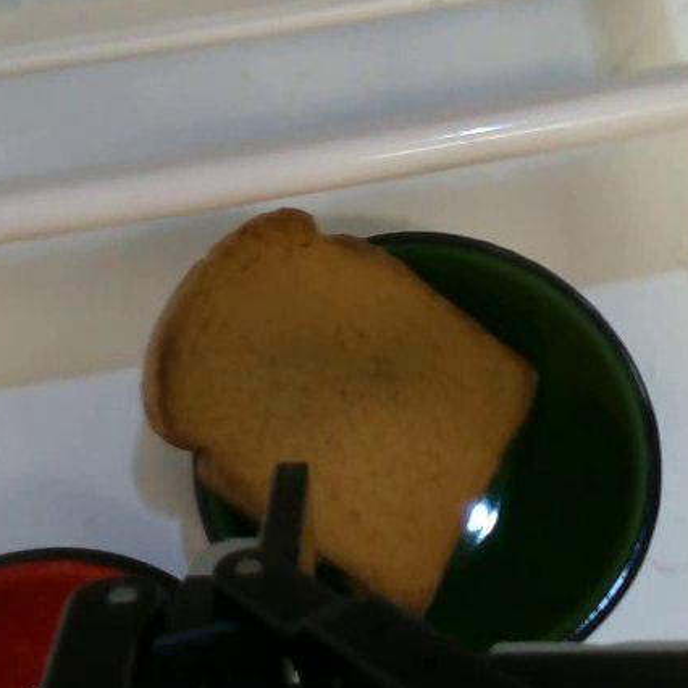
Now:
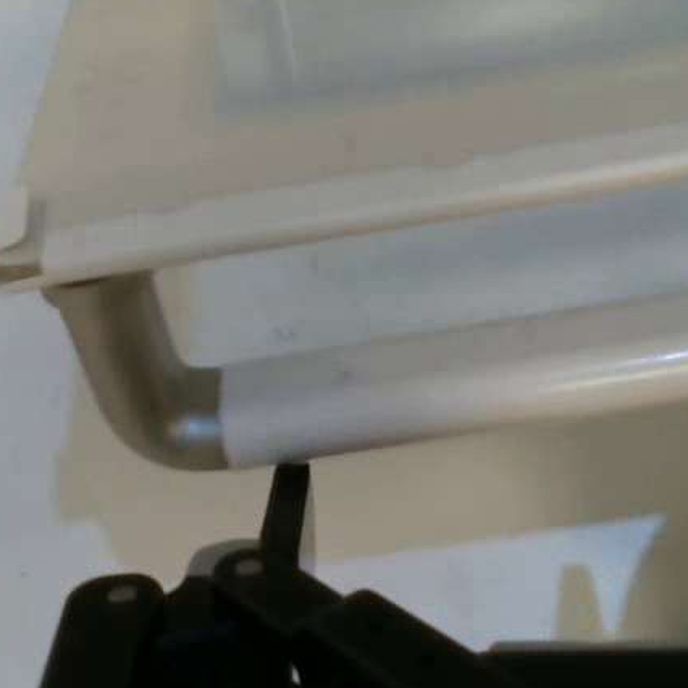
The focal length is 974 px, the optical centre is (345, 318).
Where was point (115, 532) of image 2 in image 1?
out of view
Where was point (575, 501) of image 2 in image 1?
[116, 351]
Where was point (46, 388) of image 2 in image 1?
out of view
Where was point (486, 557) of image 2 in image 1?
[46, 392]
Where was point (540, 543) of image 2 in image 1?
[87, 381]
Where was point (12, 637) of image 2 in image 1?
out of view
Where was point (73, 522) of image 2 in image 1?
out of view
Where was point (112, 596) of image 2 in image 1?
on the gripper
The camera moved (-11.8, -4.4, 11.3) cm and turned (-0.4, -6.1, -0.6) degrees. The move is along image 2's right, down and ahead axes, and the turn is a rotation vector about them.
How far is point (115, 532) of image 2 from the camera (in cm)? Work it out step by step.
Match in image 1: out of view, so can't triangulate
Depth ≈ 29.9 cm
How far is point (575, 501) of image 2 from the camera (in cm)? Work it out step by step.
Match in image 1: (116, 351)
Lens distortion: small
Without the rotation = (116, 351) rotated by (0.4, 6.1, 0.6) degrees = (223, 342)
Shift in x = 223 - 575 = -352 px
Pixels from centre = 223 - 345 = -122 px
Depth = (focal length · move right - pixels from centre · move ahead) / shift = (974 · (-11.8) - (-122) · 11.3) / (-352) = (-11493.2 - (-1378.6)) / (-352) = -10114.6 / (-352) = 28.7 cm
